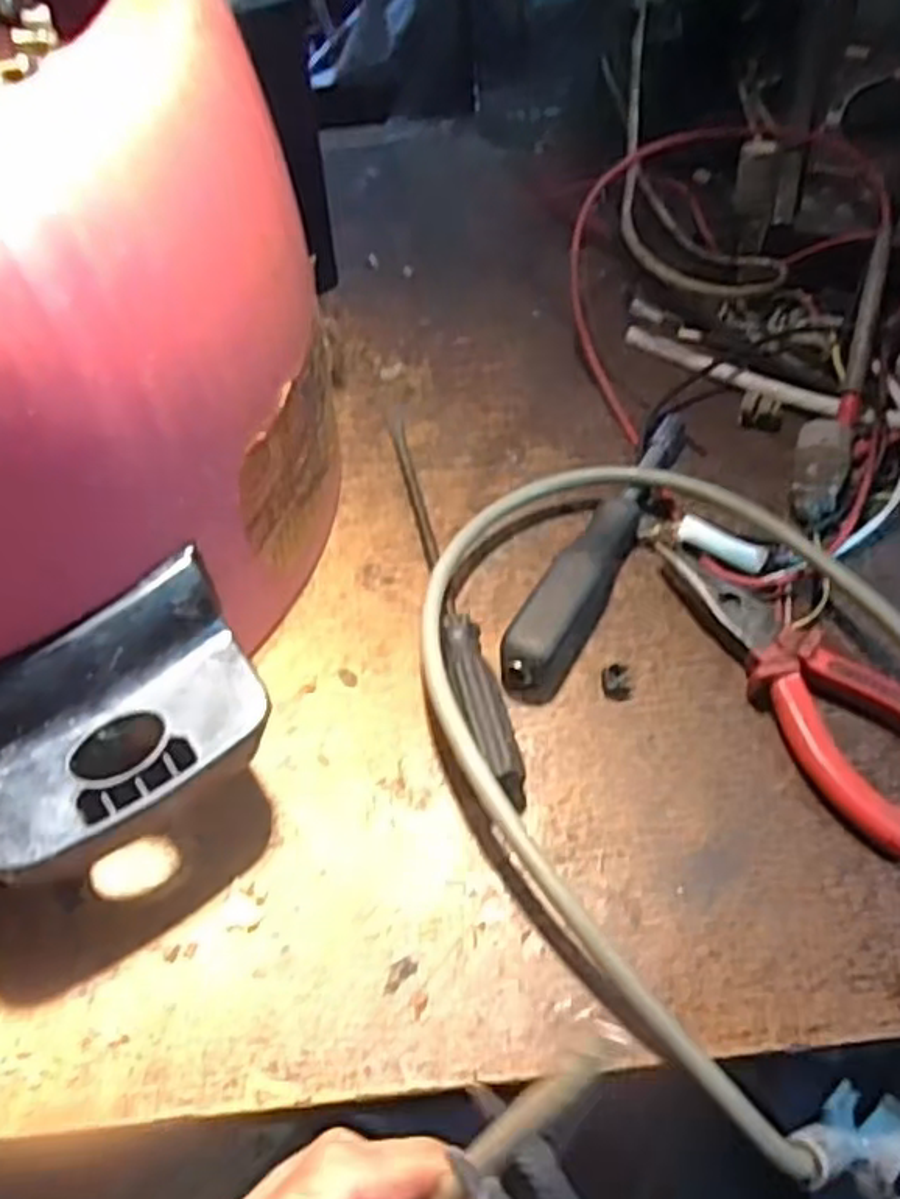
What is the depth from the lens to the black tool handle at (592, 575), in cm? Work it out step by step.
Edge pixels: (679, 416), (510, 697)
Real size across the view ~ 14.3 cm
Apparent size = sqrt((679 - 510)**2 + (697 - 416)**2) = 328 px
Focal length ~ 920 px
Distance from the camera = focal length * real size / apparent size = 920 * 14.3 / 328 = 40.1 cm
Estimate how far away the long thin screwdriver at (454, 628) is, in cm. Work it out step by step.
Edge pixels: (391, 435), (525, 803)
Real size across the view ~ 16.7 cm
Apparent size = sqrt((525 - 391)**2 + (803 - 435)**2) = 392 px
Distance from the camera = focal length * real size / apparent size = 920 * 16.7 / 392 = 39.2 cm
